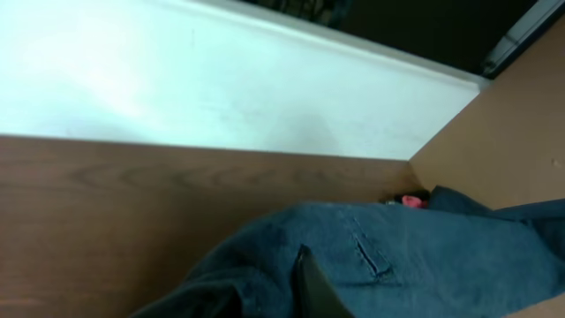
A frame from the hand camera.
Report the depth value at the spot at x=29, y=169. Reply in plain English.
The scene depth at the spot at x=29, y=169 is 57.2 centimetres.
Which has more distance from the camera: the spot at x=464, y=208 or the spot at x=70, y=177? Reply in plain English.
Between the spot at x=70, y=177 and the spot at x=464, y=208, the one lying at greater depth is the spot at x=464, y=208.
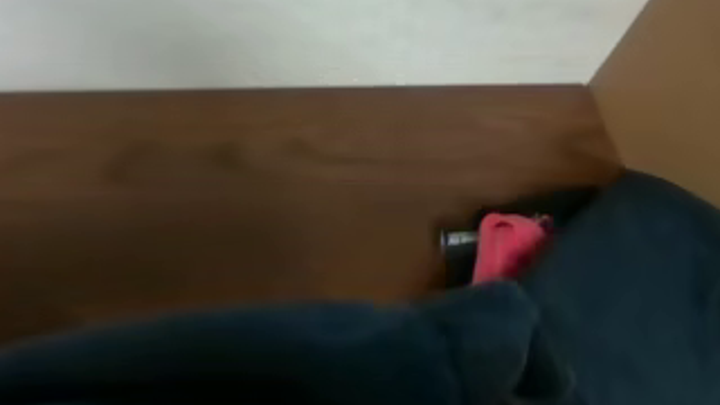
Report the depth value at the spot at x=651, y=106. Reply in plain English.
The scene depth at the spot at x=651, y=106 is 78.8 centimetres.
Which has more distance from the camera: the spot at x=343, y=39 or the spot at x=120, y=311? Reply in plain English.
Between the spot at x=120, y=311 and the spot at x=343, y=39, the one lying at greater depth is the spot at x=343, y=39.
